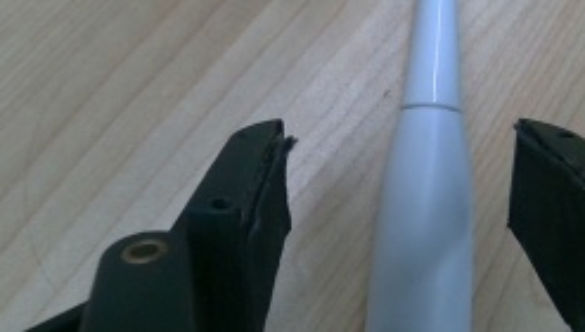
Measured point to point, the spot at pixel x=60, y=328 and the toothbrush at x=422, y=202 are 3.3 inches apart.
The direct distance between the spot at pixel x=337, y=62 and the spot at pixel x=24, y=250 works out to 4.0 inches.
Weighing the toothbrush at x=422, y=202 against the spot at pixel x=195, y=240 for camera distance, the nearer is the spot at pixel x=195, y=240.
The spot at pixel x=133, y=91 sits deeper in the scene than the spot at pixel x=60, y=328, by 3.3 inches.
Relative to the camera, the spot at pixel x=493, y=122 sits at a depth of 5.5 inches.
